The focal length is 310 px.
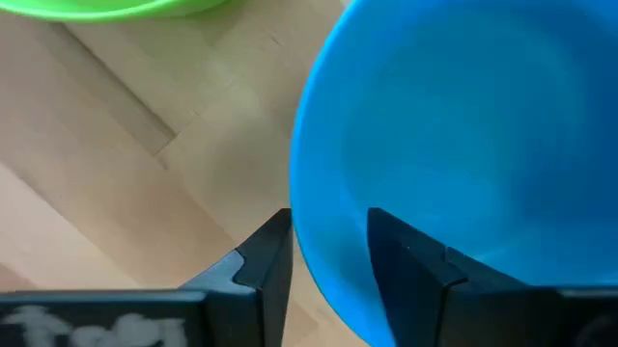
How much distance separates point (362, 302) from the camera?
0.299 ft

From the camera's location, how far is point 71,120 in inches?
4.55

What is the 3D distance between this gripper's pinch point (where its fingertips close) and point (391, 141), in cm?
3.6

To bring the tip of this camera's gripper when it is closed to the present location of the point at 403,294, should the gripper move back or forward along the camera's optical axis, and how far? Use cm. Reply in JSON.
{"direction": "back", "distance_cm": 3.0}

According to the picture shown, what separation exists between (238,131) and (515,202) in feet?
0.36

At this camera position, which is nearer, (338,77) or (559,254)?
(338,77)

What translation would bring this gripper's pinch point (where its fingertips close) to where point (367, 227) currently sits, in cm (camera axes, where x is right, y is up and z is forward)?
(1.1, -0.2, 0.3)

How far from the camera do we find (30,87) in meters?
0.11

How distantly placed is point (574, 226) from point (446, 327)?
0.280 feet

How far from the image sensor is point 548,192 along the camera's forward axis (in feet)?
0.38

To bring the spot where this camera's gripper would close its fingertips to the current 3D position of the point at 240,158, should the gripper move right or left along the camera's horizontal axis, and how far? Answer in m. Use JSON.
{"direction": "left", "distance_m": 0.036}

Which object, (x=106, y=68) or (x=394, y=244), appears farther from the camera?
(x=106, y=68)

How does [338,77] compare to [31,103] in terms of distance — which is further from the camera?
[31,103]

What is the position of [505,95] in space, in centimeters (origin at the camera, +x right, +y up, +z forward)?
(7.0, 2.7, 11.1)

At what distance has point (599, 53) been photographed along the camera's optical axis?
0.327 feet

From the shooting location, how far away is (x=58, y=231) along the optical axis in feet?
0.41

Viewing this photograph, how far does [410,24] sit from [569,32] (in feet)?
0.17

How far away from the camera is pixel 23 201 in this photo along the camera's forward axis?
12.2 cm

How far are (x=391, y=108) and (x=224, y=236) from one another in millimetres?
81

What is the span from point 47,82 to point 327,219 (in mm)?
112

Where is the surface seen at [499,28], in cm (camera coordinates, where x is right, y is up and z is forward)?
(6.4, 4.7, 10.3)

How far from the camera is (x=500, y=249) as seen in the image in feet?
0.39

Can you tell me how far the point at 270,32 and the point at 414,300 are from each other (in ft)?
0.31

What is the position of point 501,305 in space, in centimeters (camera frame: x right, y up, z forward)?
(2.9, -2.0, 4.7)

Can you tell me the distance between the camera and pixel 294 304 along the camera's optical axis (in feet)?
0.44
